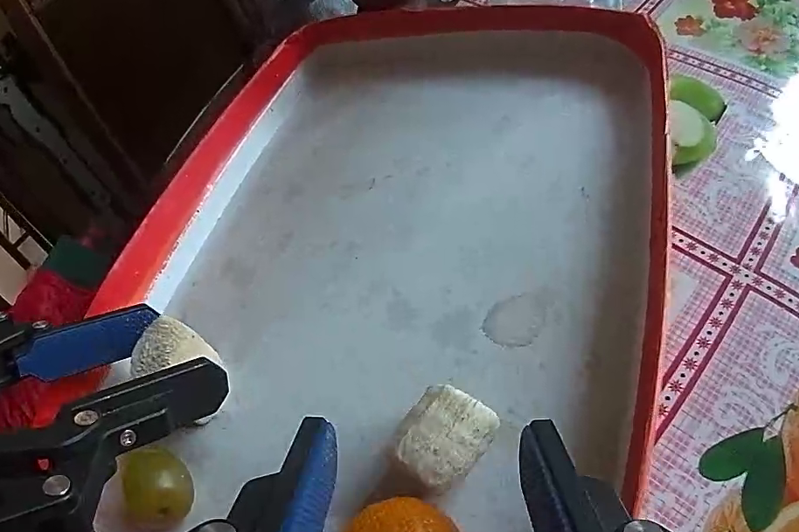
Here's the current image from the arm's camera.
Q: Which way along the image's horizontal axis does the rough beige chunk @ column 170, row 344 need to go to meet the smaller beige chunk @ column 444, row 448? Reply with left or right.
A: right
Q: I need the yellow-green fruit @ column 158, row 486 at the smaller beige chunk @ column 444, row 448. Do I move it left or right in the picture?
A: right
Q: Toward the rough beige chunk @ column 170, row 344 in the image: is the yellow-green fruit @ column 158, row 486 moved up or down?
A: up
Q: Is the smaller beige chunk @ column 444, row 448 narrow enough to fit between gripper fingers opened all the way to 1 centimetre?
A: no
